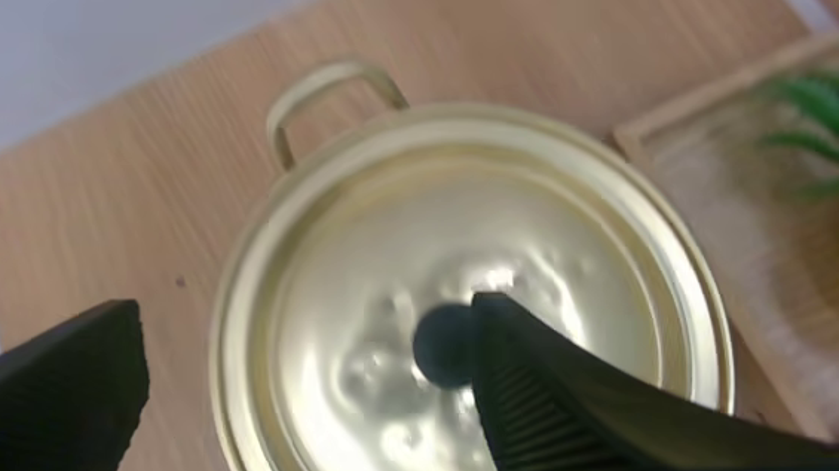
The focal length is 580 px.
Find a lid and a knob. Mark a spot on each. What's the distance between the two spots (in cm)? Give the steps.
Lid: at (559, 228), depth ≈ 20.3 cm
Knob: at (441, 346), depth ≈ 16.9 cm
Difference in the image plane ≈ 5.6 cm
Depth difference = 20.3 − 16.9 = 3.4 cm
Total distance = √(difference in the image plane² + depth difference²) = √(5.6² + 3.4²) = 6.6 cm
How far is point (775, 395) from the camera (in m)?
0.227
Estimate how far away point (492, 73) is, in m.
0.303
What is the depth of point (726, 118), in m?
0.272
